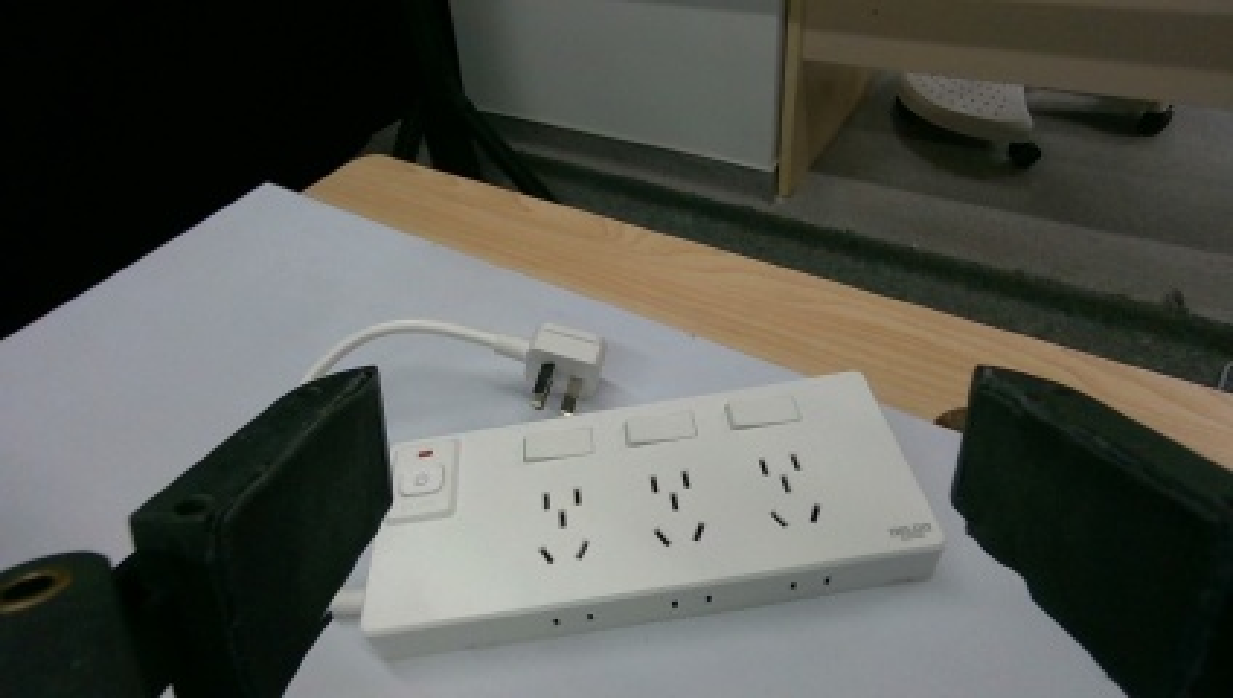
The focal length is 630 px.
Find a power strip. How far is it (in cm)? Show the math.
Location: (731, 501)
Endpoints: (374, 557), (911, 471)
Size in pixels = √((911 − 374)² + (557 − 471)²) = 544 px
Real size ≈ 20.9 cm
Depth = focal length × real size / size in pixels = 630 × 20.9 / 544 = 24.2 cm
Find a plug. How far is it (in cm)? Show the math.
Location: (568, 350)
Endpoints: (528, 363), (597, 376)
Size in pixels = √((597 − 528)² + (376 − 363)²) = 70 px
Real size ≈ 3.3 cm
Depth = focal length × real size / size in pixels = 630 × 3.3 / 70 = 29.7 cm
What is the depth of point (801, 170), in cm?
152.2
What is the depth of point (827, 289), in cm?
38.6
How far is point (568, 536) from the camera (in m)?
0.240
